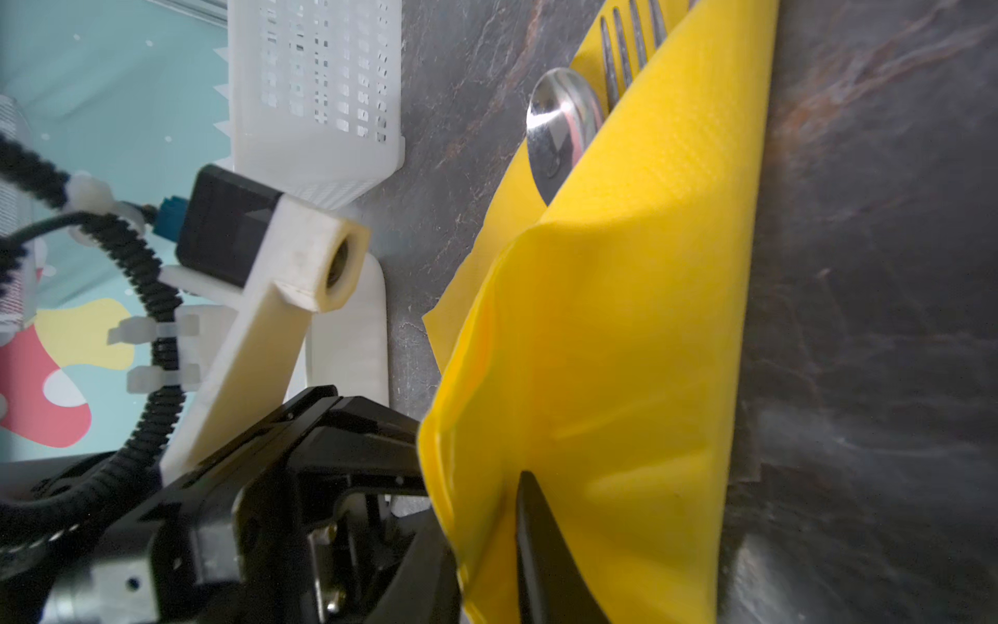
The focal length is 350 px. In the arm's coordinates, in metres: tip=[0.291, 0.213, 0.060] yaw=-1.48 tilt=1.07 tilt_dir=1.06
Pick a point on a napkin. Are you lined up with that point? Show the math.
Napkin: at (635, 445)
Where the gripper would land if lowered vertically: (601, 458)
Gap right in the image ≈ 0.022 m
Gap up in the image ≈ 0.013 m
Image right, in the arm's axes = (cos(yaw), sin(yaw)) = (cos(-1.48), sin(-1.48)) = (0.091, -0.996)
Image up, in the arm's axes = (-sin(yaw), cos(yaw)) = (0.996, 0.091)
Move = gap right * image right + gap up * image up = 0.022 * (0.091, -0.996) + 0.013 * (0.996, 0.091) = (0.015, -0.021) m
Target = tip + move = (0.291, 0.213) + (0.015, -0.021) = (0.306, 0.192) m
Length of the move = sqrt(0.015^2 + (-0.021)^2) = 0.026 m
Lined up (within 0.02 m)? 0.026 >= 0.02, so no
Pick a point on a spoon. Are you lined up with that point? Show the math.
Spoon: at (563, 111)
Where the gripper would land if lowered vertically: (601, 458)
Gap right in the image ≈ 0.002 m
Gap up in the image ≈ 0.109 m
Image right, in the arm's axes = (cos(yaw), sin(yaw)) = (cos(-1.48), sin(-1.48)) = (0.091, -0.996)
Image up, in the arm's axes = (-sin(yaw), cos(yaw)) = (0.996, 0.091)
Move = gap right * image right + gap up * image up = 0.002 * (0.091, -0.996) + 0.109 * (0.996, 0.091) = (0.109, 0.008) m
Target = tip + move = (0.291, 0.213) + (0.109, 0.008) = (0.400, 0.221) m
Length of the move = sqrt(0.109^2 + 0.008^2) = 0.109 m
Lined up (within 0.02 m)? 0.109 >= 0.02, so no
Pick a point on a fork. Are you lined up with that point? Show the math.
Fork: at (611, 66)
Where the gripper would land if lowered vertically: (601, 458)
Gap right in the image ≈ 0.011 m
Gap up in the image ≈ 0.122 m
Image right, in the arm's axes = (cos(yaw), sin(yaw)) = (cos(-1.48), sin(-1.48)) = (0.091, -0.996)
Image up, in the arm's axes = (-sin(yaw), cos(yaw)) = (0.996, 0.091)
Move = gap right * image right + gap up * image up = 0.011 * (0.091, -0.996) + 0.122 * (0.996, 0.091) = (0.123, 0.000) m
Target = tip + move = (0.291, 0.213) + (0.123, 0.000) = (0.414, 0.213) m
Length of the move = sqrt(0.123^2 + 0.000^2) = 0.123 m
Lined up (within 0.02 m)? 0.123 >= 0.02, so no
